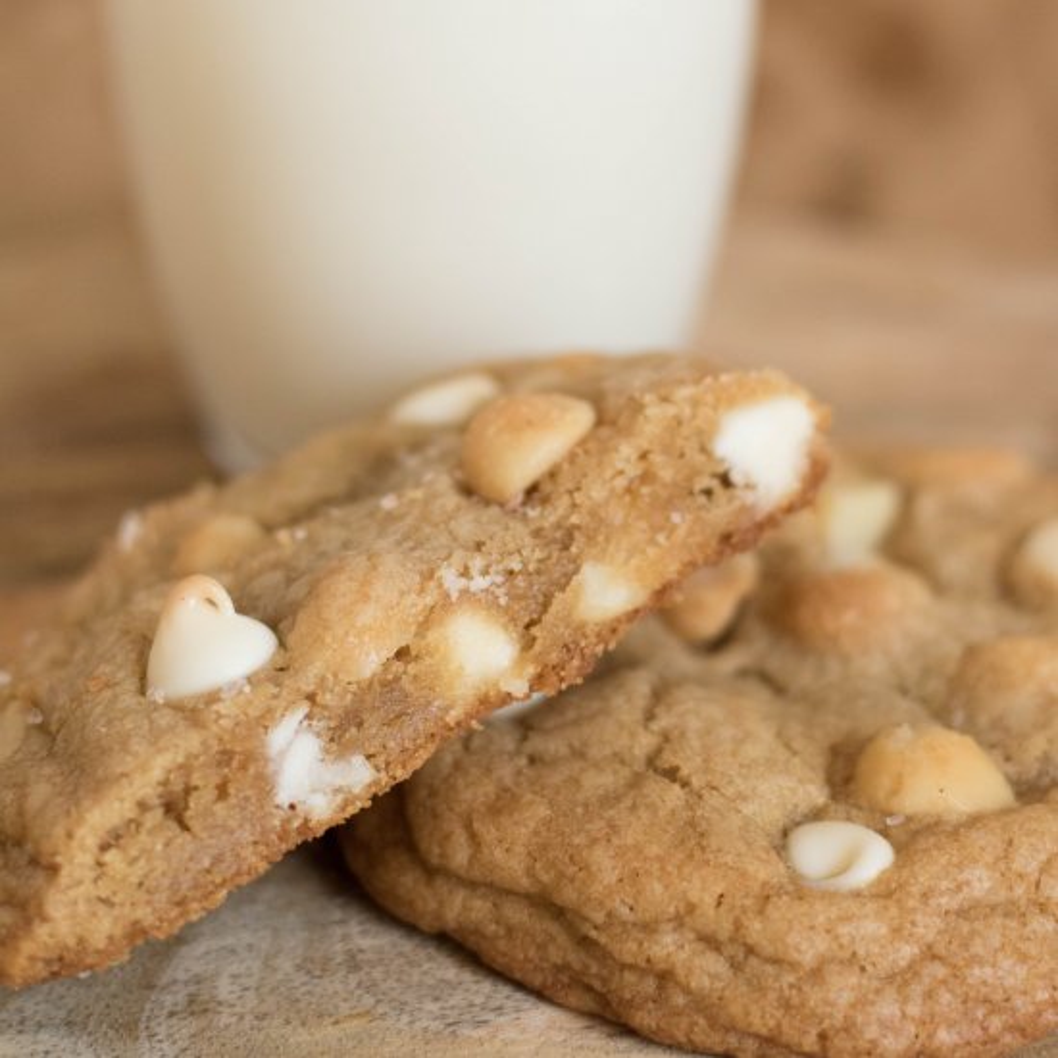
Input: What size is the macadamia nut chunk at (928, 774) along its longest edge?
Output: It measures roughly 0.014 metres.
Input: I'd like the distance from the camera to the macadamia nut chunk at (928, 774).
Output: Its depth is about 0.230 metres.
